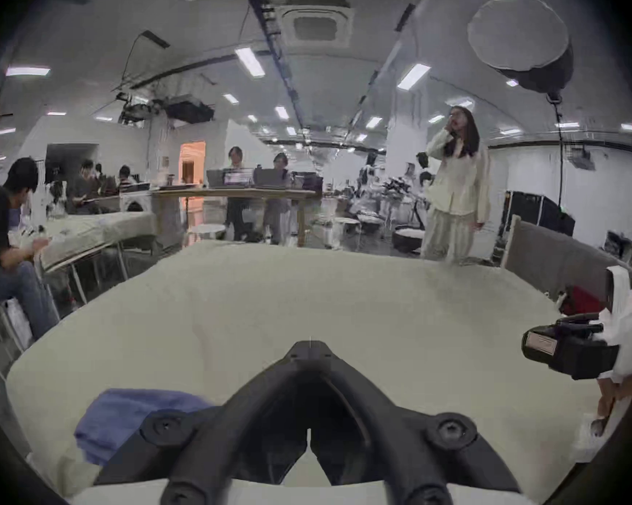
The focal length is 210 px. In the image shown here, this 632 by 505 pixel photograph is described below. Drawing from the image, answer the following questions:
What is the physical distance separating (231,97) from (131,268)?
674.7cm

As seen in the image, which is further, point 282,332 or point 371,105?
point 371,105

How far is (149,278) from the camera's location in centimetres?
57.6

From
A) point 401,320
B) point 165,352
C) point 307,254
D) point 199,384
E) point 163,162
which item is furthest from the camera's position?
point 163,162

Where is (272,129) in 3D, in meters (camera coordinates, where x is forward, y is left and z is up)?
(6.978, 1.660, 4.767)

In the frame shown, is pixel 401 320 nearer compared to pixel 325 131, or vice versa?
pixel 401 320

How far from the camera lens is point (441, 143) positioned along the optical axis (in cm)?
124.3

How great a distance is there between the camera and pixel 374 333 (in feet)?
1.51

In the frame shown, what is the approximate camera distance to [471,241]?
3.845 feet

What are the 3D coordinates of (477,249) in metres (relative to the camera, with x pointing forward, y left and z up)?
(2.762, -2.673, 0.067)

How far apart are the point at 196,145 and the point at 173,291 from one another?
7.34 m

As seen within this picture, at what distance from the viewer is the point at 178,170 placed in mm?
5826

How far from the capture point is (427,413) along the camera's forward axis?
9.65 inches

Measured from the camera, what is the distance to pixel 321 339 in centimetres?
43.0

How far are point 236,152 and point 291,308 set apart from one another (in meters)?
2.54

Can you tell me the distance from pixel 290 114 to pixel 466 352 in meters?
8.27

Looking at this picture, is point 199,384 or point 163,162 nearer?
point 199,384

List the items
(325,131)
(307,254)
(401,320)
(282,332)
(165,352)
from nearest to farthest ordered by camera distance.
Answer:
(165,352), (282,332), (401,320), (307,254), (325,131)

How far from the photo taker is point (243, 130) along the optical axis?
20.848 feet

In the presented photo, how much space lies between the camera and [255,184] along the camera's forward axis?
2018 millimetres

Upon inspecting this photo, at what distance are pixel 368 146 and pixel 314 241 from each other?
568.5 cm

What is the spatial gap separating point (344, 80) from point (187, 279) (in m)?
7.48

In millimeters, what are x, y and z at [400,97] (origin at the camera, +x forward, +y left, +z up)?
(4559, -2485, 4465)
